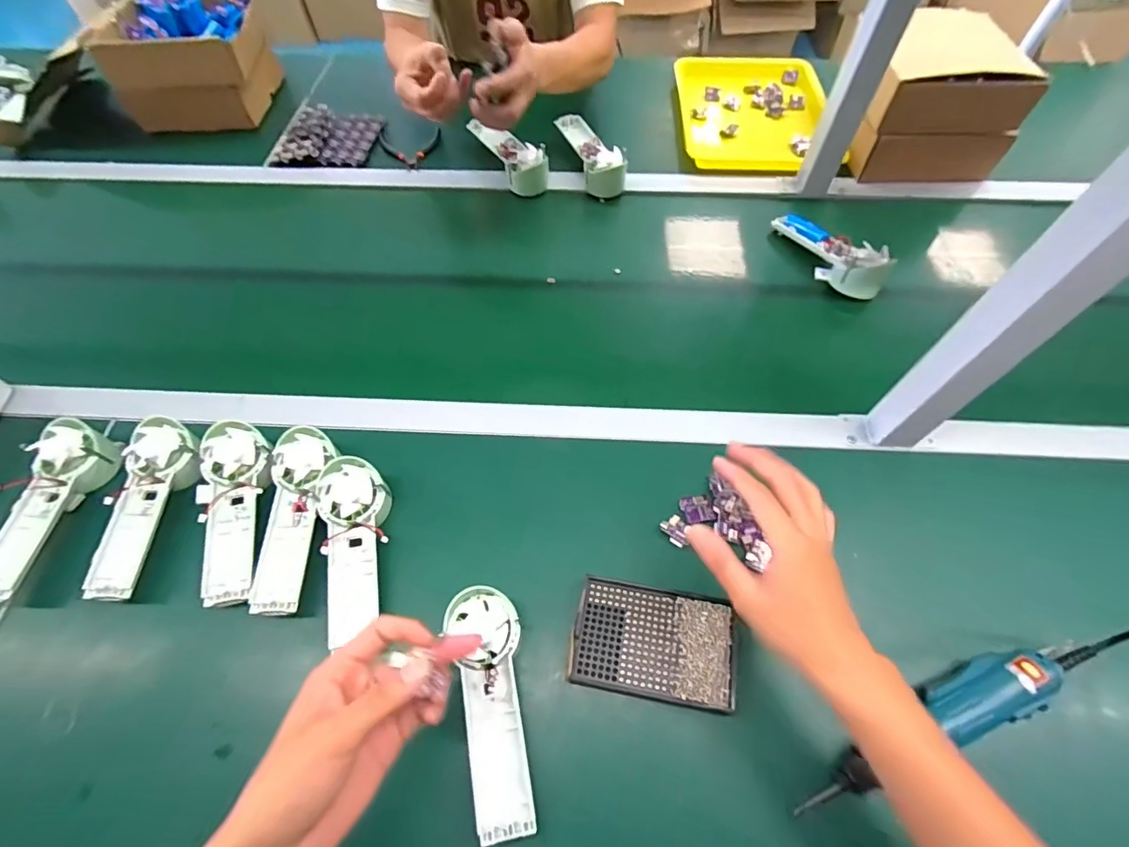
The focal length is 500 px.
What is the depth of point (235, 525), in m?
0.488
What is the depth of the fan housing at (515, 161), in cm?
79.7
